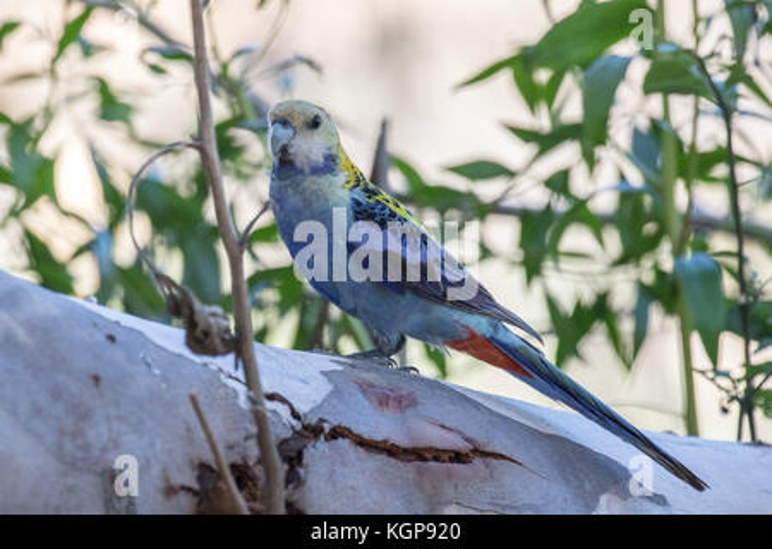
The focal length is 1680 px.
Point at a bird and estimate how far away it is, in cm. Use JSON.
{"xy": [422, 278], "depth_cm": 86.2}
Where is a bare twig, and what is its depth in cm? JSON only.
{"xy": [741, 251], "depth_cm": 96.3}
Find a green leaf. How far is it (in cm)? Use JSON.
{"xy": [704, 297], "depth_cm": 96.0}
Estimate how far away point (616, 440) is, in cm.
82.0
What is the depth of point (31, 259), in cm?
118.3
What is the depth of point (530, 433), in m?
0.792
